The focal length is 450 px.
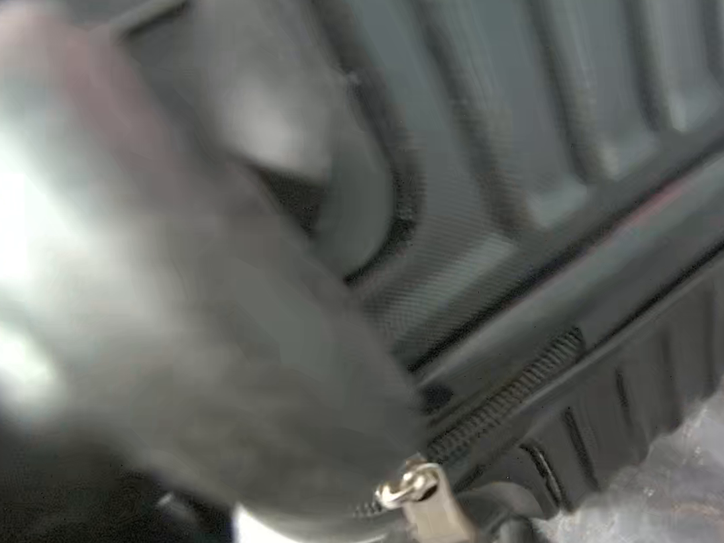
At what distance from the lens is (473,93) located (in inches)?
3.05

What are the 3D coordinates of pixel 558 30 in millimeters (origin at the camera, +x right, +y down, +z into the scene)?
(36, -41, 78)

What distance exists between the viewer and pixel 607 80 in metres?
0.084

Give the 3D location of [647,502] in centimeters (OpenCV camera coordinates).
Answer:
(11.8, 9.0, 15.9)

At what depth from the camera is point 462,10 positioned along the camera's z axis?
0.073m

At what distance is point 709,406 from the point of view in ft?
0.556

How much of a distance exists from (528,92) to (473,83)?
1.2 cm

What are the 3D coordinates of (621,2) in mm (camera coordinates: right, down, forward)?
(49, -48, 79)

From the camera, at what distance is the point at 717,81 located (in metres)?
0.090

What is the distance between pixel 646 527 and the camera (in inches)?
6.05

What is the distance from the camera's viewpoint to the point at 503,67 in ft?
0.254

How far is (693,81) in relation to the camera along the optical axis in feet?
0.292

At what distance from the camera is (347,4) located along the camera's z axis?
69 mm
